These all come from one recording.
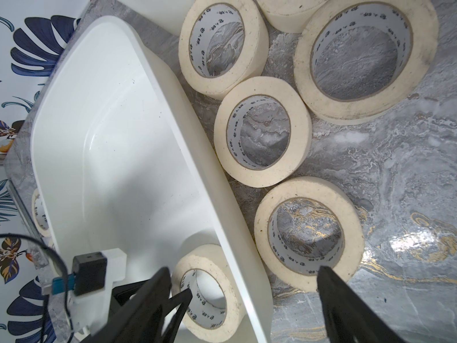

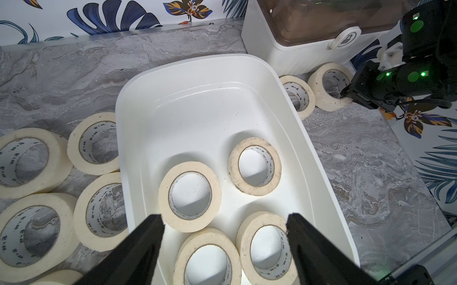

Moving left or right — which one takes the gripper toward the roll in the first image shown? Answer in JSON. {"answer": "right"}
